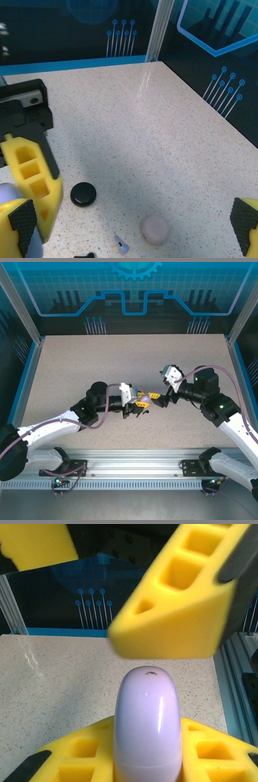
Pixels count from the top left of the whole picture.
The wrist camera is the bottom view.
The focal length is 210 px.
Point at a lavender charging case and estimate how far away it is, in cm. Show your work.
Location: (147, 728)
Endpoints: (114, 723), (180, 723)
Apparent span = 180 - 114 = 66 px
Real span: about 1.8 cm
Distance = focal length * real span / apparent span = 210 * 1.8 / 66 = 5.7 cm
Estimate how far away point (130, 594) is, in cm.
65.1
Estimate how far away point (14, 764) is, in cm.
33.6
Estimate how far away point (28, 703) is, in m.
0.45
